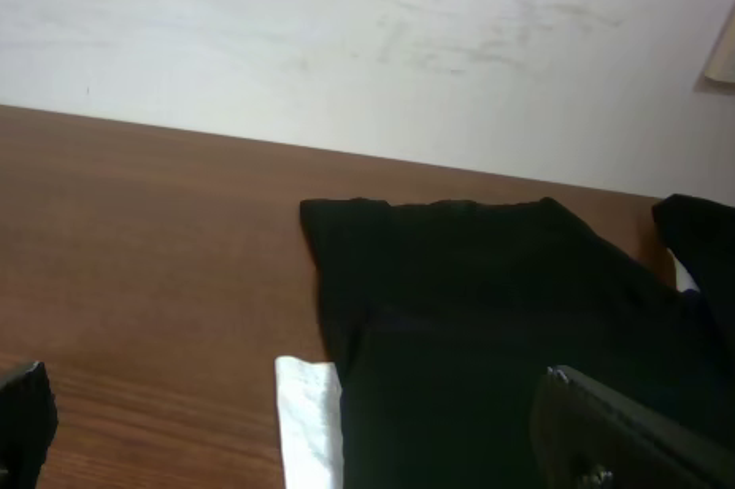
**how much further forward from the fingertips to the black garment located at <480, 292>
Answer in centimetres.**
I'd say 25.5 cm.

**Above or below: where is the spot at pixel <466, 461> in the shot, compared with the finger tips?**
In the shot, the spot at pixel <466, 461> is below the finger tips.

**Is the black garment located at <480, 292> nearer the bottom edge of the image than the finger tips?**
No.

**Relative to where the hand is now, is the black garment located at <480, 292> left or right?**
The answer is right.

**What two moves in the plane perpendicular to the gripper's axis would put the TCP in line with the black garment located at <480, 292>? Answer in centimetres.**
The gripper should go 14.0 cm to the right and 15.4 cm down.

